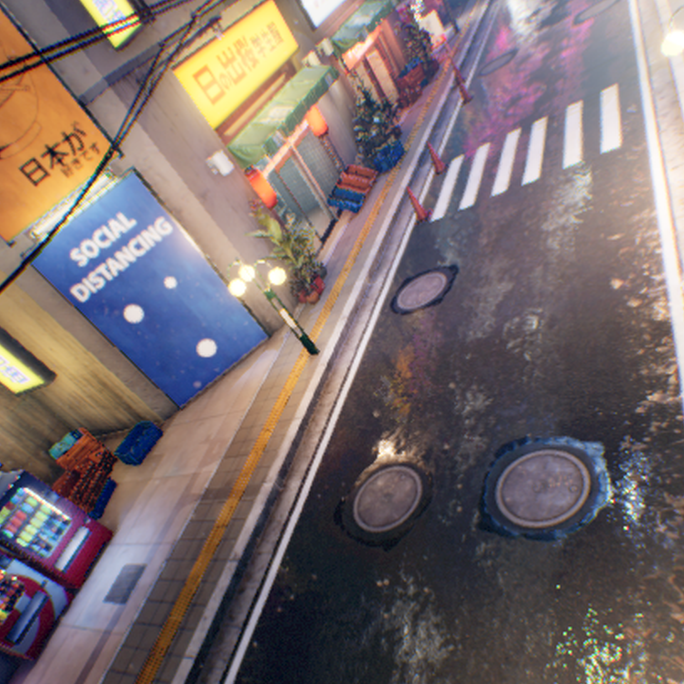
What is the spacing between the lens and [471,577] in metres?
5.59

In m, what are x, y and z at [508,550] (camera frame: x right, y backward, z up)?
(1.80, -5.61, -2.28)

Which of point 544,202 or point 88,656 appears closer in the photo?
point 88,656

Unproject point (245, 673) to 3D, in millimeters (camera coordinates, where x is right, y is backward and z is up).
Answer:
(-1186, -6165, -4086)

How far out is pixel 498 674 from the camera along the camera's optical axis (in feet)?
15.4

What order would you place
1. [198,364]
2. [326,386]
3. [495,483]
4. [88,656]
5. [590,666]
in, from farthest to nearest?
[198,364] → [326,386] → [88,656] → [495,483] → [590,666]

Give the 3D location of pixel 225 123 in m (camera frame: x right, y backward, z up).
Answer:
(-2.66, -12.79, 4.87)

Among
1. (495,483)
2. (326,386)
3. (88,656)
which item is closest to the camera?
(495,483)

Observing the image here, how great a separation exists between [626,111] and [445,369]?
24.5ft

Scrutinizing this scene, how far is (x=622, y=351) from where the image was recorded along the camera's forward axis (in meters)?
6.91

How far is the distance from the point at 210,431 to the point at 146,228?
166 inches

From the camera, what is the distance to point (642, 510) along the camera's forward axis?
205 inches

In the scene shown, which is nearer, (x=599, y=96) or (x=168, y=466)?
(x=168, y=466)

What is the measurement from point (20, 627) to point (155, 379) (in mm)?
5336

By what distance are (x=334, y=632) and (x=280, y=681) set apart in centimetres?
83

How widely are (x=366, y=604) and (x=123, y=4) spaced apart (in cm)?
1048

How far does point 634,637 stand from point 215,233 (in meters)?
10.1

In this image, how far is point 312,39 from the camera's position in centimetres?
1735

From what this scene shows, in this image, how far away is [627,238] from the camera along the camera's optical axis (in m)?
8.60

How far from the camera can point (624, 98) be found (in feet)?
40.6

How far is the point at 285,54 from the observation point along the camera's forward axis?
51.1 feet

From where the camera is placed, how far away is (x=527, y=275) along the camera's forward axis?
931cm

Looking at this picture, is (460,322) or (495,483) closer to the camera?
(495,483)
